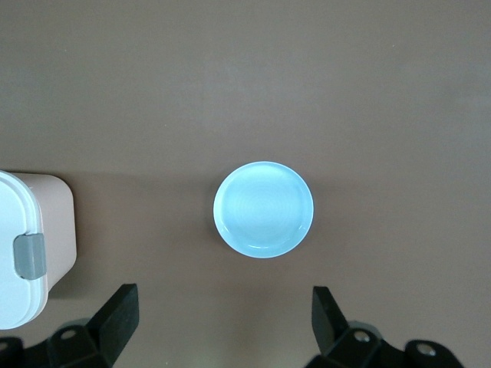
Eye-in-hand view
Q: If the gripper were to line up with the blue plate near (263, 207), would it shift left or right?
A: right
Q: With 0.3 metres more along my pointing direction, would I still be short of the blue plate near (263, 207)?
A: yes
